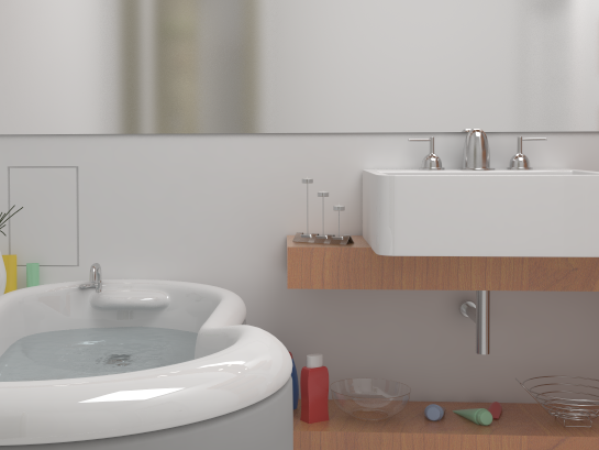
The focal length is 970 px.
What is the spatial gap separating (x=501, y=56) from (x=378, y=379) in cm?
110

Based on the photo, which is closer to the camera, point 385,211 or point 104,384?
point 104,384

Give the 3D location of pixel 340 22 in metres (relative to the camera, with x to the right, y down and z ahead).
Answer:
(0.13, -0.65, 3.15)

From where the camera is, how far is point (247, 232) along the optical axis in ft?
10.5

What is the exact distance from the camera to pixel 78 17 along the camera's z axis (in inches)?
123

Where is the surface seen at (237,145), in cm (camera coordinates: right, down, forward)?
(-20, -26, 319)

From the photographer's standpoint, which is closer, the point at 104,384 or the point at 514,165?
the point at 104,384

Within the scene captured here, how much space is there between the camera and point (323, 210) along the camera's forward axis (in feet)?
10.5

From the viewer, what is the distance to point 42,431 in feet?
4.58

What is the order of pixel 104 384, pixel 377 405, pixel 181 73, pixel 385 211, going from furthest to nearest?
pixel 181 73, pixel 377 405, pixel 385 211, pixel 104 384

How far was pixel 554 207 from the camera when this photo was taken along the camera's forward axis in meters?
2.67

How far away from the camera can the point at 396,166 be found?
3202 millimetres

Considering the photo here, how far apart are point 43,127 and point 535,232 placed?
1587 mm

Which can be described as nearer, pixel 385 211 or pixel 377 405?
pixel 385 211

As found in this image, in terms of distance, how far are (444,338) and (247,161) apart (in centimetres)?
86

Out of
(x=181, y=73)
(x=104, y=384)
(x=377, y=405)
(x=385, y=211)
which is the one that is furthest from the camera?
(x=181, y=73)

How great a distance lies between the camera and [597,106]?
10.5 ft

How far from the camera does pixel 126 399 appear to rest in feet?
4.79

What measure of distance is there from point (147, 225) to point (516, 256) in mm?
1168

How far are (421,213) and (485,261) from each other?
317 millimetres

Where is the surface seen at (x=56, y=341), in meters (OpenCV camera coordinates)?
(-0.71, 0.34, 2.81)

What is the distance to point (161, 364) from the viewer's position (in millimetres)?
2559

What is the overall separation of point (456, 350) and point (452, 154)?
634mm
